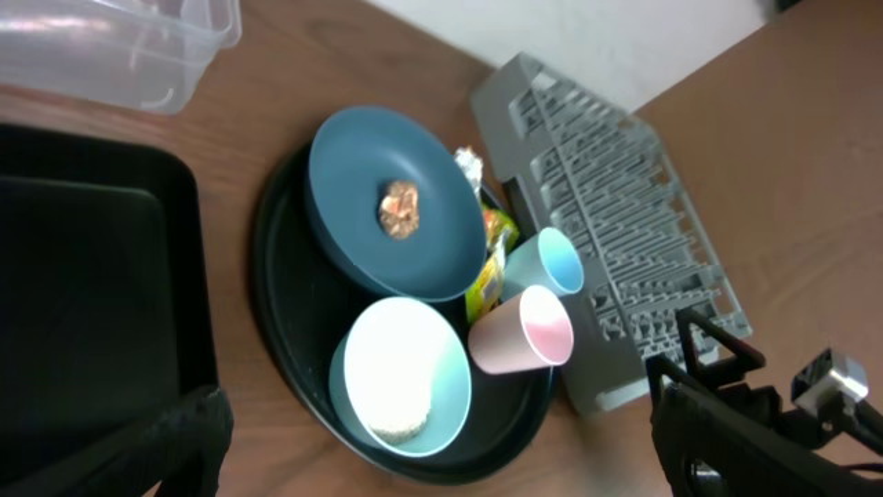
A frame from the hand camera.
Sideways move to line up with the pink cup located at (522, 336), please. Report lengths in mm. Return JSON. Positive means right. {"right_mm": 66}
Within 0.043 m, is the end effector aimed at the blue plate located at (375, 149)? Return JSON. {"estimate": false}
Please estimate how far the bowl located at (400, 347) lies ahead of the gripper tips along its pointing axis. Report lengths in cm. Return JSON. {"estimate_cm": 24.2}
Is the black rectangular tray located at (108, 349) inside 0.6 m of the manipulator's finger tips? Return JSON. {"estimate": true}
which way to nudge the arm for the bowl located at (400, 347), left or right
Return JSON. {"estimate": "left"}
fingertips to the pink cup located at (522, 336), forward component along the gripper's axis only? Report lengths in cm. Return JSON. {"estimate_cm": 24.4}
